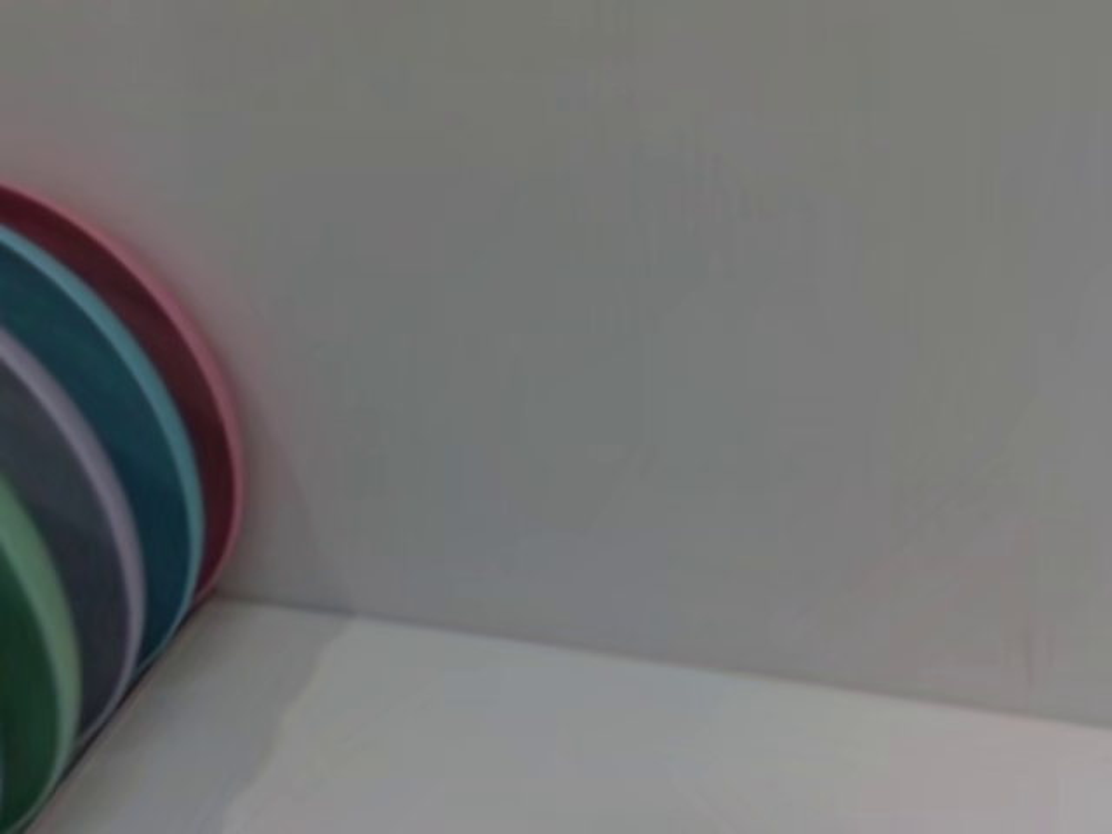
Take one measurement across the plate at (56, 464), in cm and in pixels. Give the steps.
Physical span: about 11.4 cm
Edges: (25, 349), (123, 691)
Apparent span = sqrt((123 - 25)^2 + (691 - 349)^2) = 356 px
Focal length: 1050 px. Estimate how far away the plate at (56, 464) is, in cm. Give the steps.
Depth = focal length * physical span / apparent span = 1050 * 11.4 / 356 = 33.6 cm
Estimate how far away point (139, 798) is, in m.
0.359
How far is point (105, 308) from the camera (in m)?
0.346
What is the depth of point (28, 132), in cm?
34.5
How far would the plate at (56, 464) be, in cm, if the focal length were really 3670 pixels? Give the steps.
Depth = focal length * physical span / apparent span = 3670 * 11.4 / 356 = 117.5 cm
